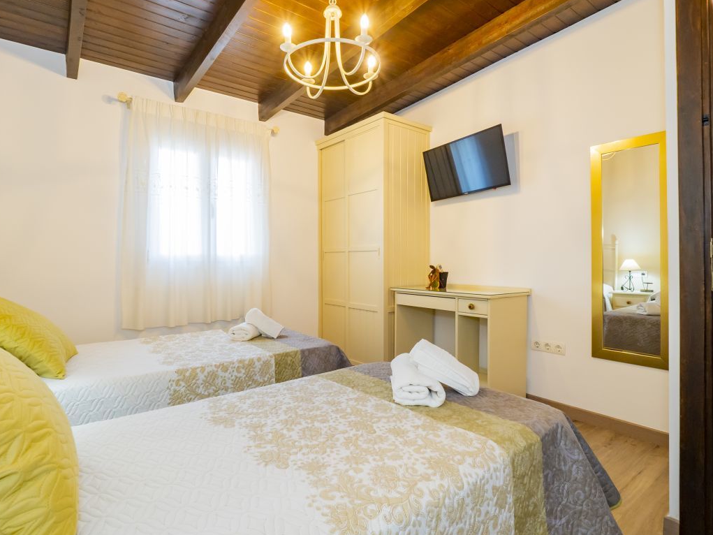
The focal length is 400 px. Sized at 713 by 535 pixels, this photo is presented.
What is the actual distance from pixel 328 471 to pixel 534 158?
9.25 feet

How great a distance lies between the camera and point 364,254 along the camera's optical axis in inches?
151

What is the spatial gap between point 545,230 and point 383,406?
2.15 metres

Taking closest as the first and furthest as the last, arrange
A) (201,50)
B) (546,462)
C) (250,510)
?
(250,510) < (546,462) < (201,50)

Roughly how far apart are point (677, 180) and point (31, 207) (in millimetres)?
3911

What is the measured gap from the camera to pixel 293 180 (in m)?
4.25

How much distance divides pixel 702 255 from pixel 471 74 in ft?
8.38

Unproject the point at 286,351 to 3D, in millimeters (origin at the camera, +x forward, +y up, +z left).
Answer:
(2428, -501, 423)

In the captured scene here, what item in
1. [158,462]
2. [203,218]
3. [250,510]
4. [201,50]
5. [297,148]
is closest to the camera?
[250,510]

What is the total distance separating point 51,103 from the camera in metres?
2.97

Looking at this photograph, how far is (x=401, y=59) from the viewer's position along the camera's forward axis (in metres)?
3.34

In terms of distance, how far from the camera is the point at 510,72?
3229 mm

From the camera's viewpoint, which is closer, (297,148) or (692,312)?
(692,312)

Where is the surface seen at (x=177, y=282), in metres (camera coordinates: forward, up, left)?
(3.45, -0.13, 1.55)

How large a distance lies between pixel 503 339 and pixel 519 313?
0.28 metres

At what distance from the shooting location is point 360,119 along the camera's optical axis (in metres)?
4.24

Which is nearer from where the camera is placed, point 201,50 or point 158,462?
point 158,462

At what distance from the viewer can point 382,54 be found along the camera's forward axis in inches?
128

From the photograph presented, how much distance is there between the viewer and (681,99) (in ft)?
5.33

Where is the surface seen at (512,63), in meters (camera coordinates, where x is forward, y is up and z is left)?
(3.22, 1.63, -1.23)

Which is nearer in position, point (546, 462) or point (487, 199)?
point (546, 462)

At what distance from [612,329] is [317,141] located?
323cm

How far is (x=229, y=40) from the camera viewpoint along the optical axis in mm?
2666
